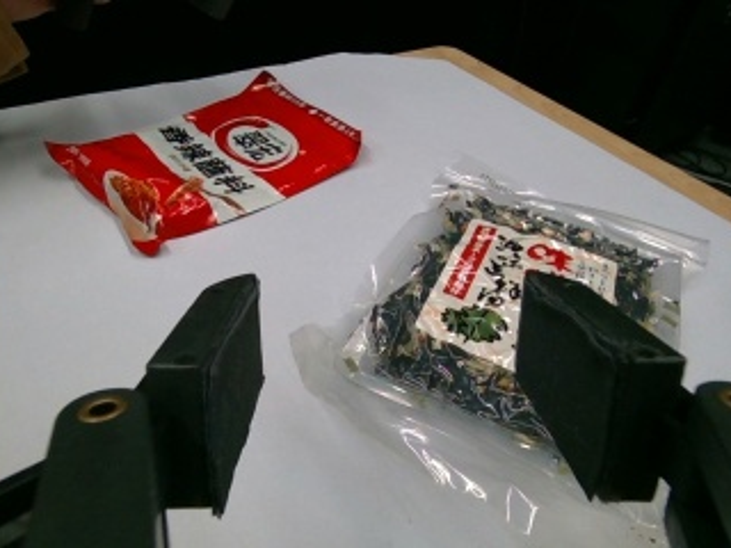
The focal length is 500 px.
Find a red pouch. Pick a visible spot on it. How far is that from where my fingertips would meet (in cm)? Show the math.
Where the fingertips would meet: at (388, 303), depth: about 11.2 cm
Red pouch: at (186, 174), depth: about 37.9 cm
Forward = object depth - fingertip depth = 37.9 - 11.2 = 26.7 cm
Right of the fingertips: about -13.3 cm
Down from the fingertips: about -8.3 cm
Distance = sqrt(forward^2 + right^2 + down^2) = sqrt(26.7^2 + (-13.3)^2 + (-8.3)^2) = 31.0 cm
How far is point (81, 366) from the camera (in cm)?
26.6
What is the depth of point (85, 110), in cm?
46.2
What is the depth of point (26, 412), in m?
0.246
